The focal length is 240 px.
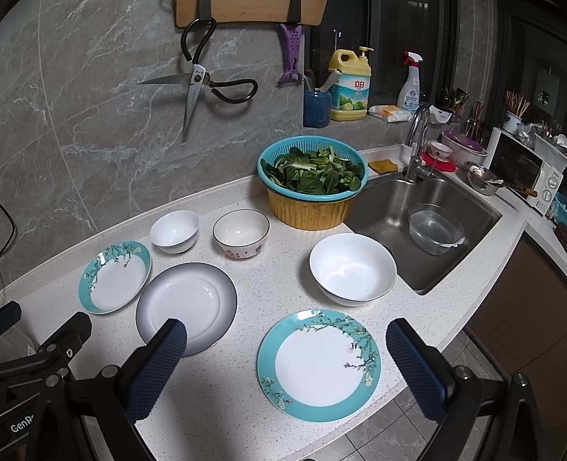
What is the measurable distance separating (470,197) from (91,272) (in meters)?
1.387

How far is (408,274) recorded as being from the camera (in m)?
0.768

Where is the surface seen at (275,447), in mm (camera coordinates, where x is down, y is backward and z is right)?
(318, -252, -12)

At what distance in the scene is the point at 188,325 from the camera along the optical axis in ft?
1.337

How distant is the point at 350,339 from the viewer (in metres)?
0.384

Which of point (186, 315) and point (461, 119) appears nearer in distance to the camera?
point (186, 315)

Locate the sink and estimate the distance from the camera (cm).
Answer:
(383,217), 97.2 cm

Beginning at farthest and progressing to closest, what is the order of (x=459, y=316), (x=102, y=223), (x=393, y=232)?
(x=393, y=232) → (x=102, y=223) → (x=459, y=316)

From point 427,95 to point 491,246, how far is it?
0.878 m

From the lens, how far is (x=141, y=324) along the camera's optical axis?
393mm

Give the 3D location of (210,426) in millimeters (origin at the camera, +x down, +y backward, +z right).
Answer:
(296, -271, -115)

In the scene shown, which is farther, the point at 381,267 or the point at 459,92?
the point at 459,92

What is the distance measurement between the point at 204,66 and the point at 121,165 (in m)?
0.296

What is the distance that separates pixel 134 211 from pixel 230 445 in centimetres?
57.1

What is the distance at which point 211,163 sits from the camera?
0.600m

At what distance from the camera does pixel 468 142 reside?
37.81 inches

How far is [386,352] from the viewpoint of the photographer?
0.368 m

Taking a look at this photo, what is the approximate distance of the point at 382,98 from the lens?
33.73 inches
